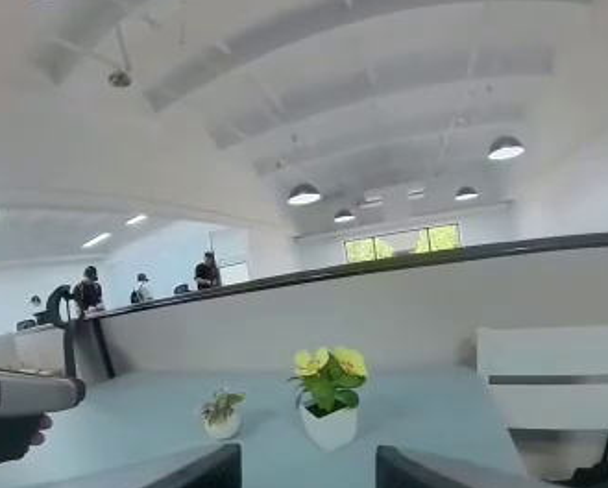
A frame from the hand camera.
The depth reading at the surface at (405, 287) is 0.62 meters.
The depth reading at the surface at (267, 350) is 0.73 meters.
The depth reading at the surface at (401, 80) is 3.60 meters.
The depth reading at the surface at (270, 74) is 3.43 meters.
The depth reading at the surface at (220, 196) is 4.53 meters.
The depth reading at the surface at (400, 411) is 0.41 meters.
